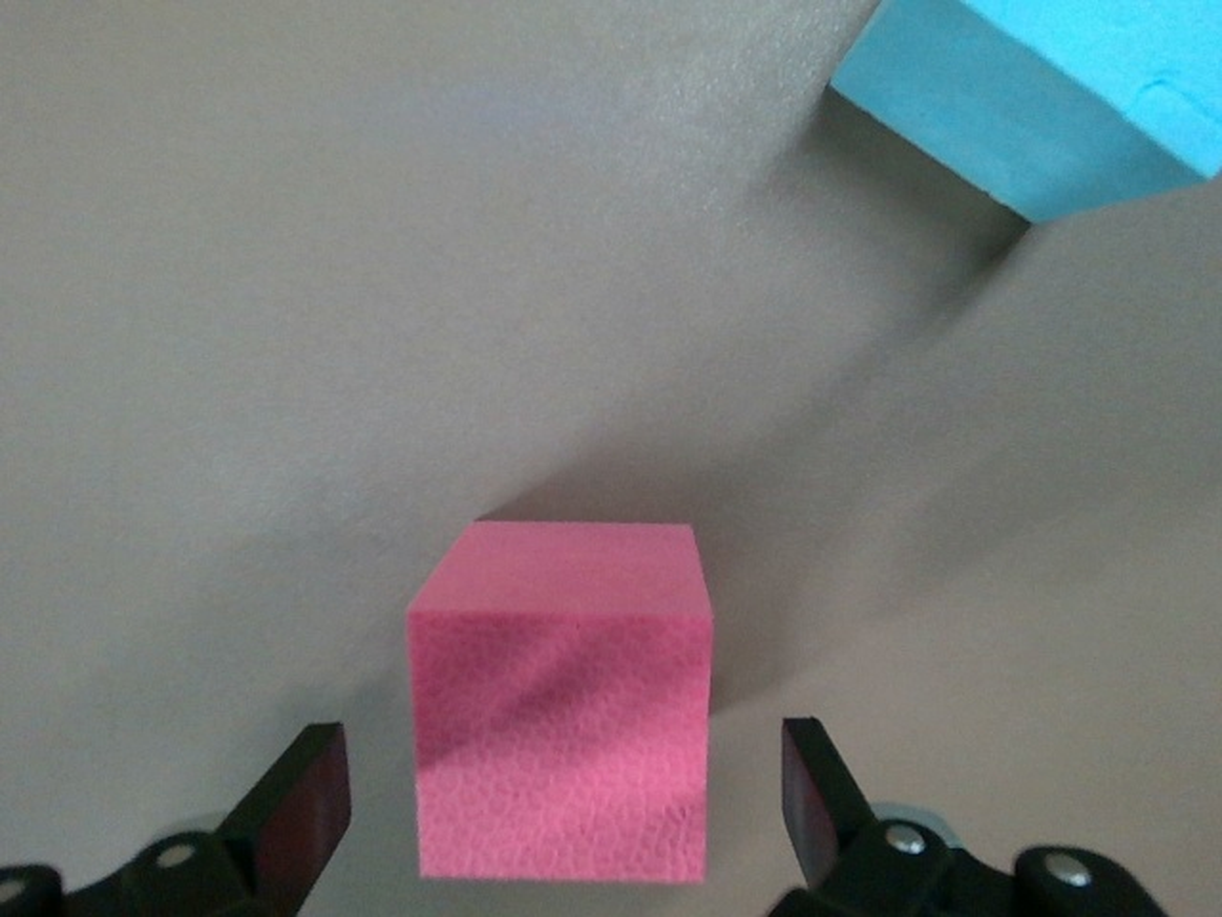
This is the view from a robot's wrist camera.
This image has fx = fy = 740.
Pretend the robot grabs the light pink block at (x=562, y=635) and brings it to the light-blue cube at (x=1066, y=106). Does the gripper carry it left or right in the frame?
right
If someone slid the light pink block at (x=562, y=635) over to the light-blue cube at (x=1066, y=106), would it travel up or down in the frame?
up
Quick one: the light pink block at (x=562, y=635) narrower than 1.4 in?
no
